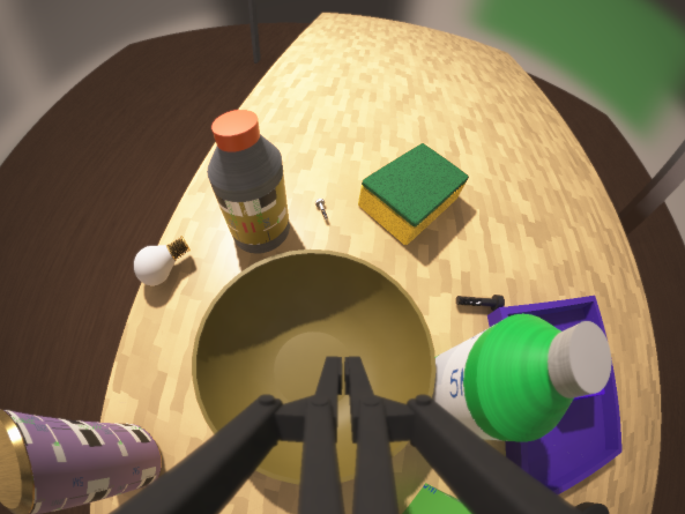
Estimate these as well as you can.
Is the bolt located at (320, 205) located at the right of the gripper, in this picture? no
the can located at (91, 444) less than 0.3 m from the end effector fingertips yes
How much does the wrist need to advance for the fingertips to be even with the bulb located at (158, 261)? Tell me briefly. Roughly 0.084 m.
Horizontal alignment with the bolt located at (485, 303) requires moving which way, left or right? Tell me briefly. Hmm, right.
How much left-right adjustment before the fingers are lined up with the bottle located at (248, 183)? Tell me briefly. 0.060 m left.
